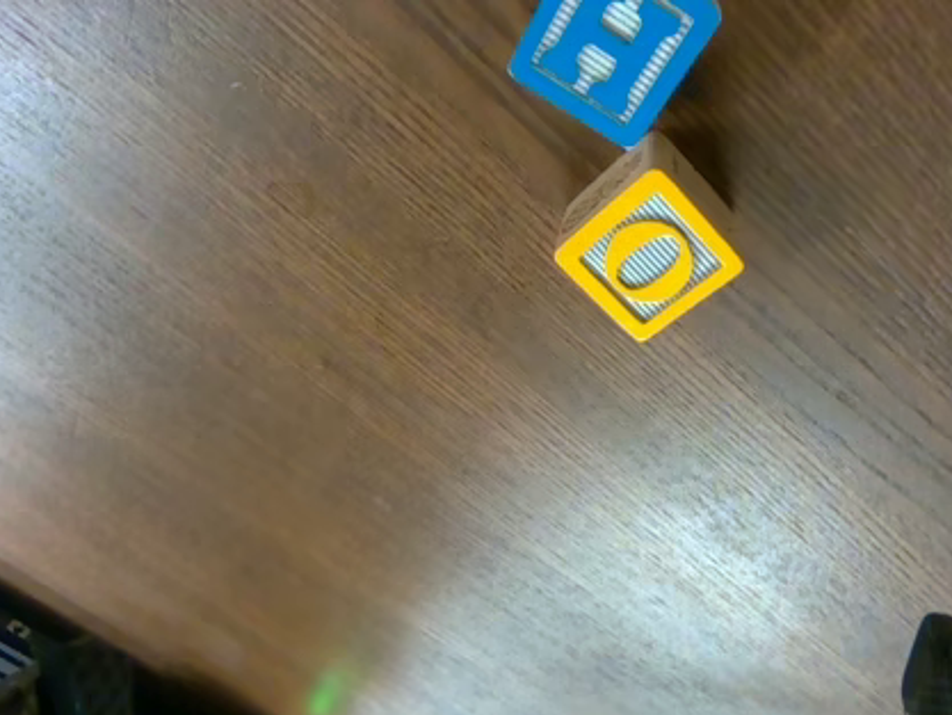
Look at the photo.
the blue-topped block at [608, 53] forward separation from the jaw tips along the approach axis ... 8.4cm.
the blue-topped block at [608, 53] alignment move from the gripper axis ... Right 2.2cm, up 7.2cm.
